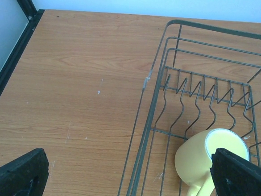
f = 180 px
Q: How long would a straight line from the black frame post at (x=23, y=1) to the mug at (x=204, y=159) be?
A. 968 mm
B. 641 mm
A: B
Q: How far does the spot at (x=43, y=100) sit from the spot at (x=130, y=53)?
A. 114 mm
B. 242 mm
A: B
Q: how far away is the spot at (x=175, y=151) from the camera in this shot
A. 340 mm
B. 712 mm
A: A
